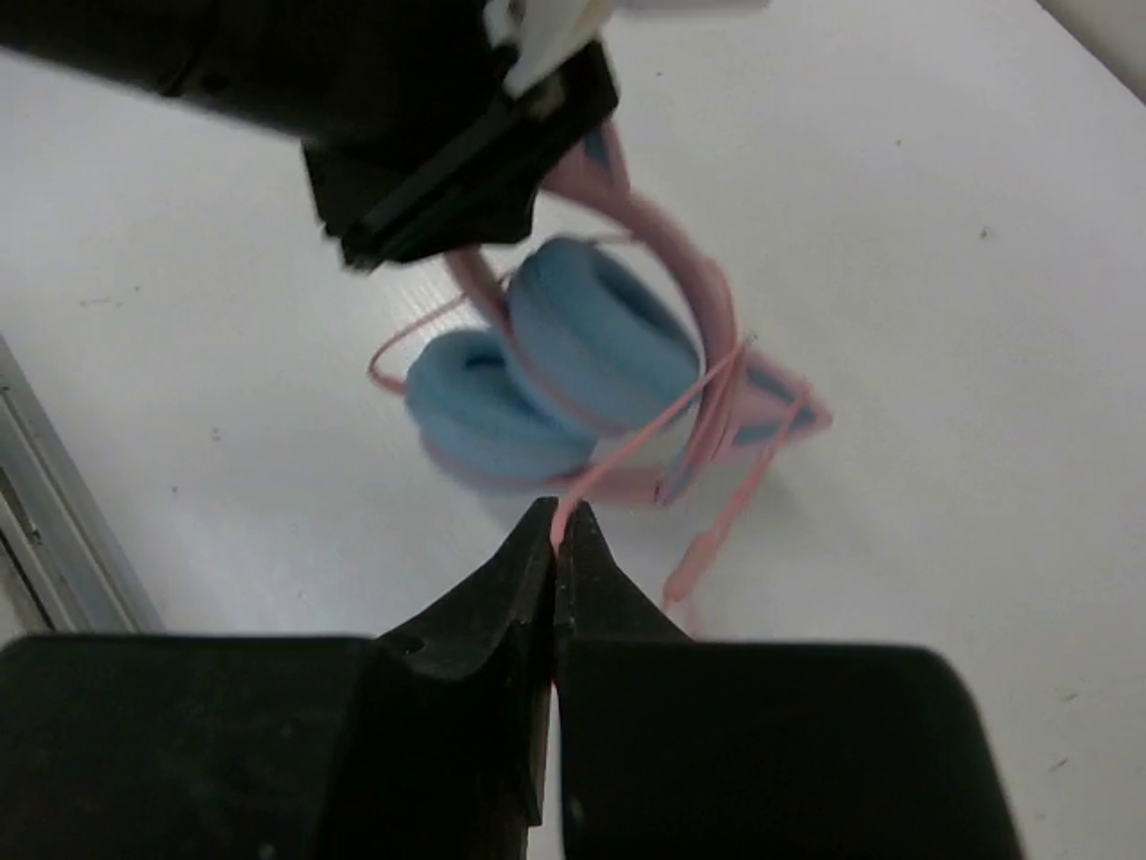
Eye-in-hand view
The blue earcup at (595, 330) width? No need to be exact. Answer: The estimated width of the blue earcup at (595, 330) is 8 cm.
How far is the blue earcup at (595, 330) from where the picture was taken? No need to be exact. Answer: The range from the camera to the blue earcup at (595, 330) is 26 cm.
